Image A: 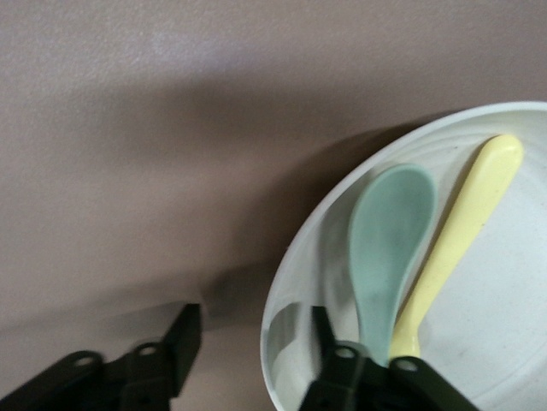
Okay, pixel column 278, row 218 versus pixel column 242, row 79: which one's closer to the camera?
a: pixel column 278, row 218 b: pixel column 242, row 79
b

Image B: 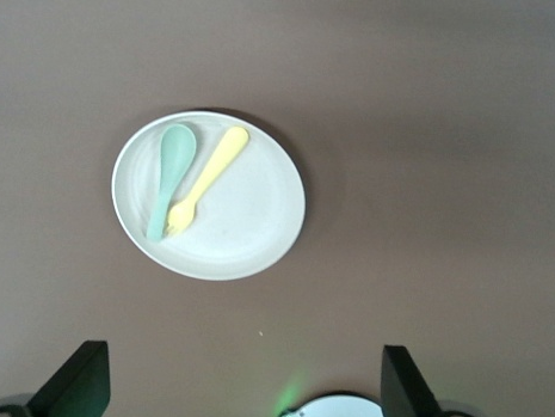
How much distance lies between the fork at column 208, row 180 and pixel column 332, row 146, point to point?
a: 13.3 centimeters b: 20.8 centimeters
a

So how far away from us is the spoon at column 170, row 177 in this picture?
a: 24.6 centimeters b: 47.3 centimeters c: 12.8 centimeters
b

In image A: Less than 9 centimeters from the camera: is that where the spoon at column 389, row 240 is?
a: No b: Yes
a

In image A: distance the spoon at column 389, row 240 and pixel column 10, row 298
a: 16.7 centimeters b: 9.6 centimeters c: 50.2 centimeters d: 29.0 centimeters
a

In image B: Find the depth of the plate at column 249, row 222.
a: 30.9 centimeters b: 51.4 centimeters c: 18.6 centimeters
b

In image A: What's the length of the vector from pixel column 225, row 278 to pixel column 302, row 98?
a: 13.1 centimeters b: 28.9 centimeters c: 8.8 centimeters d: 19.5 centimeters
c

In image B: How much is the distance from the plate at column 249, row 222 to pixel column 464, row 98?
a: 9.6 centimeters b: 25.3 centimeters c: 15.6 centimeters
b

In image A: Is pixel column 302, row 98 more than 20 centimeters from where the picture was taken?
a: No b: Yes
a

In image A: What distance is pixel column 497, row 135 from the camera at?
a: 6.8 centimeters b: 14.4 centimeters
b

